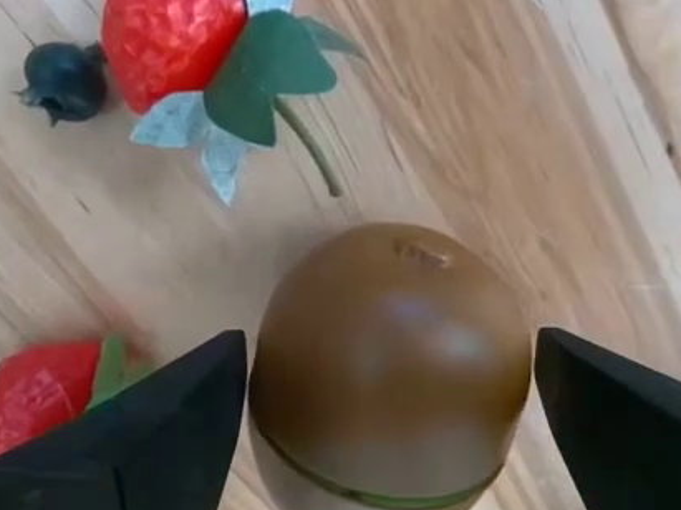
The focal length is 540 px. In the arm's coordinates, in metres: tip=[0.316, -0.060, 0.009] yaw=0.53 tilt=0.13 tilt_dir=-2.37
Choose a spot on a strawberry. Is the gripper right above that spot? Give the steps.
Strawberry: pixel (176, 10)
Going straight down, the gripper lands at: (396, 352)
Gap right in the picture ≈ -0.034 m
Gap up in the picture ≈ 0.063 m
Picture right, in the arm's axes = (cos(yaw), sin(yaw)) = (cos(0.53), sin(0.53)) = (0.863, 0.506)
Picture up, in the arm's axes = (-sin(yaw), cos(yaw)) = (-0.506, 0.863)
Move = gap right × picture right + gap up × picture up = -0.034 × (0.863, 0.506) + 0.063 × (-0.506, 0.863) = (-0.061, 0.037) m
Target = tip + move = (0.316, -0.060) + (-0.061, 0.037) = (0.255, -0.023) m
Distance to move = √((-0.061)² + 0.037²) = 0.071 m
Lined up (within 0.02 m)? 0.071 ≥ 0.02, so no
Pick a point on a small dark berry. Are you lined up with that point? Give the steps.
Small dark berry: pixel (65, 90)
Going straight down, the gripper lands at: (396, 352)
Gap right in the picture ≈ -0.065 m
Gap up in the picture ≈ 0.050 m
Picture right, in the arm's axes = (cos(yaw), sin(yaw)) = (cos(0.53), sin(0.53)) = (0.863, 0.506)
Picture up, in the arm's axes = (-sin(yaw), cos(yaw)) = (-0.506, 0.863)
Move = gap right × picture right + gap up × picture up = -0.065 × (0.863, 0.506) + 0.050 × (-0.506, 0.863) = (-0.081, 0.010) m
Target = tip + move = (0.316, -0.060) + (-0.081, 0.010) = (0.235, -0.050) m
Distance to move = √((-0.081)² + 0.010²) = 0.082 m
Lined up (within 0.02 m)? 0.082 ≥ 0.02, so no
